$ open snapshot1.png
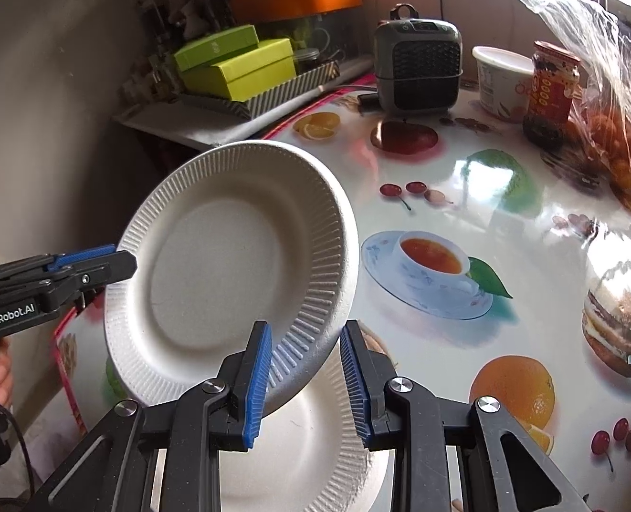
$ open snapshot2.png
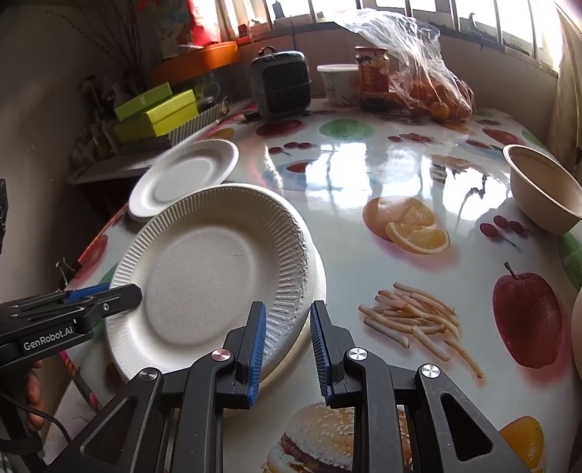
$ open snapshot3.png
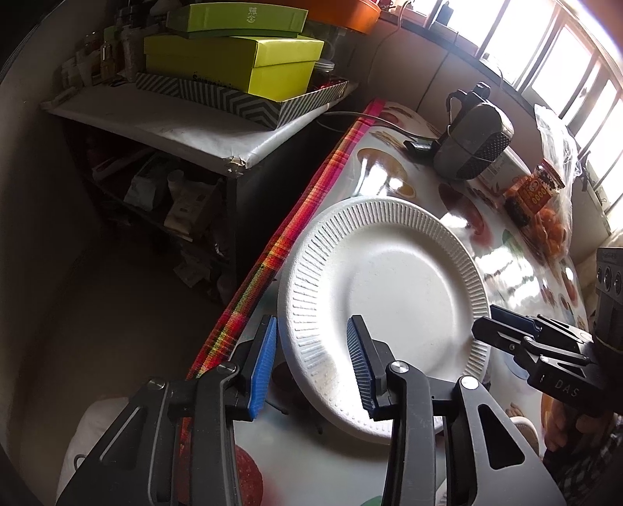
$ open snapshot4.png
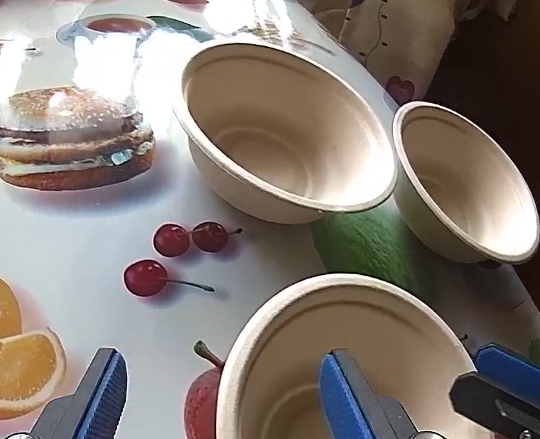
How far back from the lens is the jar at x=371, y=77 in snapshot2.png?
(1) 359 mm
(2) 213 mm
1
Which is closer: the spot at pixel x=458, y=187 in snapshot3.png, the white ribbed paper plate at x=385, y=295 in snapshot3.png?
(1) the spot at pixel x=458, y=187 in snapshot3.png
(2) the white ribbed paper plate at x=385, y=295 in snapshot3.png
2
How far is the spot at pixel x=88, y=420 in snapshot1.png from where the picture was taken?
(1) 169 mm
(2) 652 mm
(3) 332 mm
1
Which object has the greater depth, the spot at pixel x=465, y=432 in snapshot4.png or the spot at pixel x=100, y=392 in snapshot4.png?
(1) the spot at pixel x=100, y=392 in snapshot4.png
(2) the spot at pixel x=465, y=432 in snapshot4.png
2
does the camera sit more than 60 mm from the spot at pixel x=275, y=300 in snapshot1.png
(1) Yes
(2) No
1
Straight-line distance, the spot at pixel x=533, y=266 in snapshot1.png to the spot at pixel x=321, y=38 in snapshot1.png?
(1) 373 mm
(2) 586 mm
2
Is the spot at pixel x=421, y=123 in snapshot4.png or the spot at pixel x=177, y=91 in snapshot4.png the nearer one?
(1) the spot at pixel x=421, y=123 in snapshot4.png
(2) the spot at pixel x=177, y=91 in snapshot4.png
2
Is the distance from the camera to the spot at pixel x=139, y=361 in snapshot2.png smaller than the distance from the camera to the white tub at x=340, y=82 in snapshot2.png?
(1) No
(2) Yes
2
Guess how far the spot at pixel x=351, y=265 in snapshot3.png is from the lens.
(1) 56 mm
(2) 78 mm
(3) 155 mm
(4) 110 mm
3
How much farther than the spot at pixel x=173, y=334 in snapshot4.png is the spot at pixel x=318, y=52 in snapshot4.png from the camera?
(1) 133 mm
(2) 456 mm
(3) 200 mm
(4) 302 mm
3
